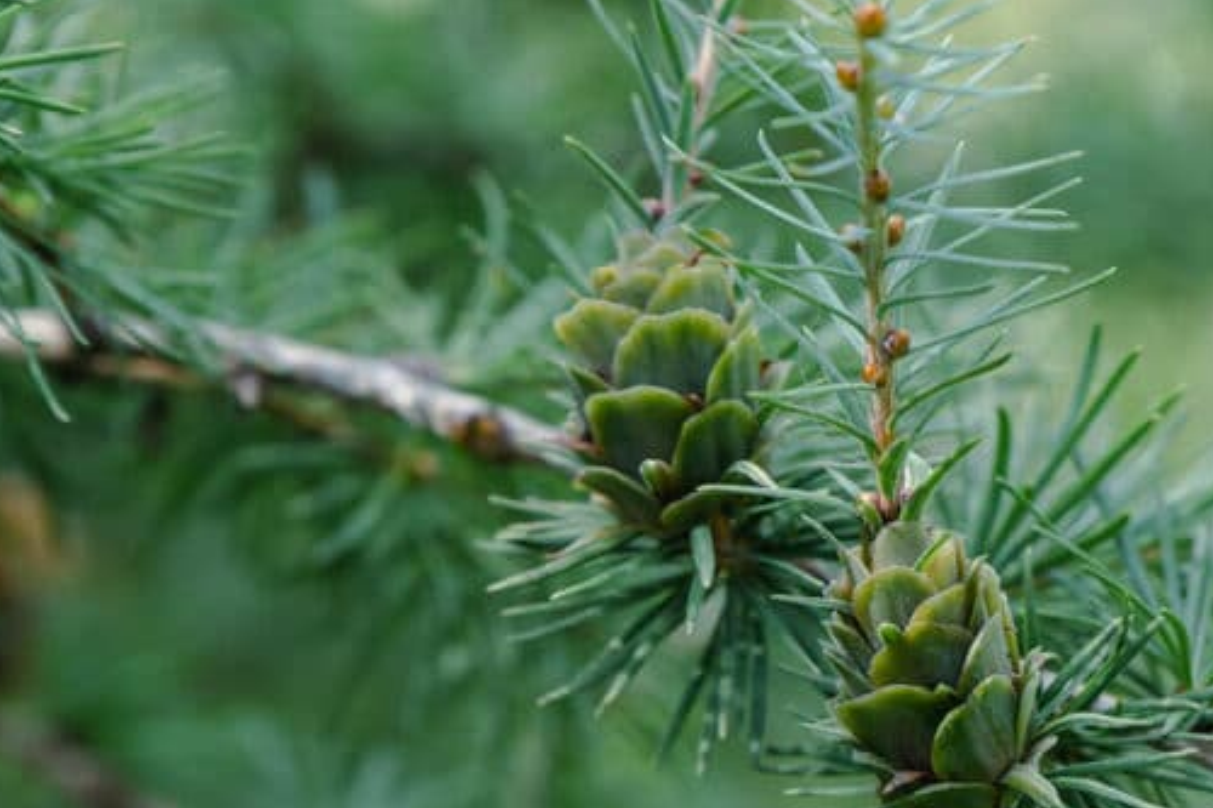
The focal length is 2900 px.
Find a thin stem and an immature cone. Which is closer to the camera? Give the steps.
Thin stem: at (214, 338), depth: about 25.6 cm
Immature cone: at (663, 382), depth: about 22.5 cm
Comparison: 22.5 < 25.6
Closer: immature cone
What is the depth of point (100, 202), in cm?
25.4
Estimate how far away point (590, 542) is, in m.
0.231
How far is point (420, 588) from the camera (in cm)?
29.6
